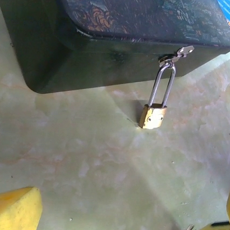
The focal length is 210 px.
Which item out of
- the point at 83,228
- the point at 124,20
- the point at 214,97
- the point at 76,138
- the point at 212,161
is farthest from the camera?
the point at 214,97

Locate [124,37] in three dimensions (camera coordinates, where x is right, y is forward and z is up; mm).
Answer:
(6, 137, 50)

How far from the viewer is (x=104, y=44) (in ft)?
0.433

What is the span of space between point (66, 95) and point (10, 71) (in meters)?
0.048

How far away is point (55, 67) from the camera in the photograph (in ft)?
0.493

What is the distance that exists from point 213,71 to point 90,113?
0.960 feet

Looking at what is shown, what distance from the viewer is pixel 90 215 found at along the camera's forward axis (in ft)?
0.567

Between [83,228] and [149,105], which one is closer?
[83,228]

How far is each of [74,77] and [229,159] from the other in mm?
283

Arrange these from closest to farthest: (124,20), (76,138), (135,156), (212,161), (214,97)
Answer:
(124,20) → (76,138) → (135,156) → (212,161) → (214,97)

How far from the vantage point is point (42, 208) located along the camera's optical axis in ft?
0.513

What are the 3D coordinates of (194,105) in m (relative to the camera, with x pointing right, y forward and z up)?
(0.121, 0.315, 0.014)

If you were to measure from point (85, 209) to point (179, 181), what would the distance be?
12.3cm

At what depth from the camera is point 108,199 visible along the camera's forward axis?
186 mm

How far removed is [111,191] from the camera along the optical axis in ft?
0.625

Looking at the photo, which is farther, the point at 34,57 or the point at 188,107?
the point at 188,107

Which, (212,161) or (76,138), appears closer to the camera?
(76,138)

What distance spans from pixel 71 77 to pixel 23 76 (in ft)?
0.137

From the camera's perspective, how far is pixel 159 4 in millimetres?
177

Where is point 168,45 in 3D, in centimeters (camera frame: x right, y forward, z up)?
(4.3, 16.9, 5.7)

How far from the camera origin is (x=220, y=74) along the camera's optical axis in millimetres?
409

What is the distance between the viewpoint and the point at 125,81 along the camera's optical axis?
23.7cm

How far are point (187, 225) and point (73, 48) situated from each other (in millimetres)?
218
